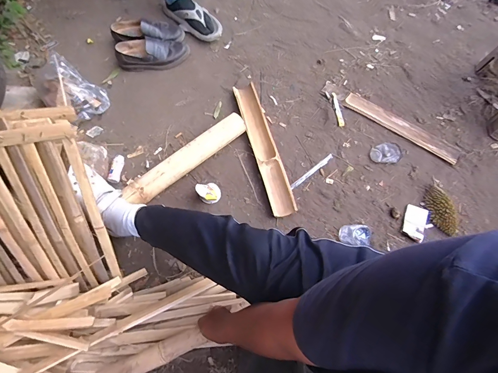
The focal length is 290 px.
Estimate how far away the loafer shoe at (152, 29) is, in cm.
114.7
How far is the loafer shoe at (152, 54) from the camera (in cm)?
112.7
